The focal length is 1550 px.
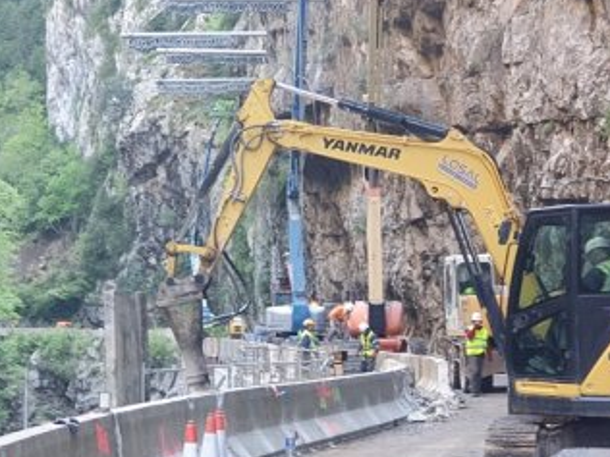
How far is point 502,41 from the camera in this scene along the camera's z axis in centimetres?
4268

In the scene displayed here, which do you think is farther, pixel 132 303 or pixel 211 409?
pixel 132 303

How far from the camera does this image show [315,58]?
65.1m

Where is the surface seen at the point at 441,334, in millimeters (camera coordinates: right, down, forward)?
(4237, 3309, 48552)

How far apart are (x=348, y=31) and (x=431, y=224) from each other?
10730mm

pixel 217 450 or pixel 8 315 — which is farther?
pixel 8 315

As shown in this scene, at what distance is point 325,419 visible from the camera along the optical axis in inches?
828

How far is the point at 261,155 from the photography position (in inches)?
1015

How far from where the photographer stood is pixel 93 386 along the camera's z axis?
77.5 metres

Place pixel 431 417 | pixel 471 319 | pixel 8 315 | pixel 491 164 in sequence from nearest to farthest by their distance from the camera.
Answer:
pixel 491 164, pixel 431 417, pixel 471 319, pixel 8 315

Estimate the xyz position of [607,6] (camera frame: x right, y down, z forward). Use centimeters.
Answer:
(664, -489, 3437)

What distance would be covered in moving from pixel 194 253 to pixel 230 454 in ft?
35.5

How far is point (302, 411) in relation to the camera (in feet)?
65.6

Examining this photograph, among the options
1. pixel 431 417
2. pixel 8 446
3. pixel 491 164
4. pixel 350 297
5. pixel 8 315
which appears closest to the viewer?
pixel 8 446

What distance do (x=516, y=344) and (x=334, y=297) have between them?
156 feet

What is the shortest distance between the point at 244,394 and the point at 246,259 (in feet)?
202

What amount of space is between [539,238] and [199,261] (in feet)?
42.6

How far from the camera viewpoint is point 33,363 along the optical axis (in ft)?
252

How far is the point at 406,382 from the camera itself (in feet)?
89.9

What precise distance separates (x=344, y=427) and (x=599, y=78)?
1727 cm

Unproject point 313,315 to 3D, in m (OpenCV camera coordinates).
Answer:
(0.24, 2.43, 43.39)

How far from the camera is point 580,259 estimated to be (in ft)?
47.7

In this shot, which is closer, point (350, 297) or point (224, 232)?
point (224, 232)
